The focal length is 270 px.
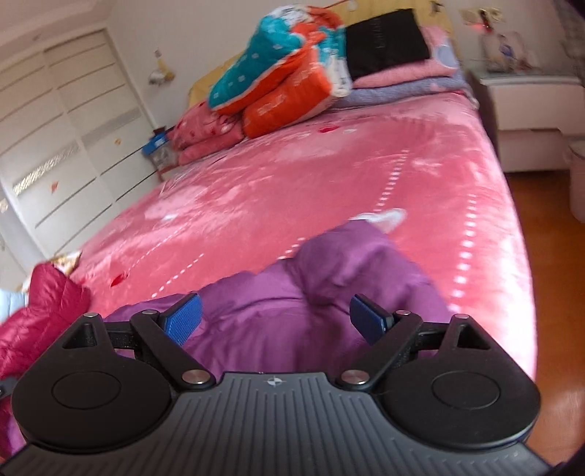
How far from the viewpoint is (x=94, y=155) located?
1.970m

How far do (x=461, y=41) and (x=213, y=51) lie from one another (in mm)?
1603

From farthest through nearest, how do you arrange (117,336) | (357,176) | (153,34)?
(153,34) → (357,176) → (117,336)

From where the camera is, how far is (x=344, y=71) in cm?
93.4

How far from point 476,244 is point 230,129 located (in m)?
1.308

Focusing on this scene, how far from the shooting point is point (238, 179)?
733mm

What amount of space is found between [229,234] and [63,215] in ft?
7.005

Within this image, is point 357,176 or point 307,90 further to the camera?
point 307,90

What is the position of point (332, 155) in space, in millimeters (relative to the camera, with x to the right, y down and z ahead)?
(131, -177, 624)

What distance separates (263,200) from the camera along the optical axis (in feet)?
1.780

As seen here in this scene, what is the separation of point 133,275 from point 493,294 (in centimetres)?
55.3

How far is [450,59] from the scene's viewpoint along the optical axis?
2.345 feet

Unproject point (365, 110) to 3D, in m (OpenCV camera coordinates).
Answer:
(0.337, -0.452, 0.930)

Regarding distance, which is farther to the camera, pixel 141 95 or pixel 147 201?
pixel 141 95

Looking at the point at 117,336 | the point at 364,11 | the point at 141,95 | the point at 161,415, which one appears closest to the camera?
the point at 161,415

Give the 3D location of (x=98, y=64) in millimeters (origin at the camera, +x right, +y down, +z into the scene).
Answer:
(-1753, -1622, 1877)

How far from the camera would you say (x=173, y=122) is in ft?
7.404

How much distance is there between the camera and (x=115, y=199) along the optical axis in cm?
216.1

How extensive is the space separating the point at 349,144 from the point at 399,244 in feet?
1.454

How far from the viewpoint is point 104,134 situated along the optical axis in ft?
6.678

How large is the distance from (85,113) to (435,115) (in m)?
2.621

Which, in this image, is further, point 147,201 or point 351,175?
point 147,201

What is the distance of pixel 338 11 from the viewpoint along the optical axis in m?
1.066
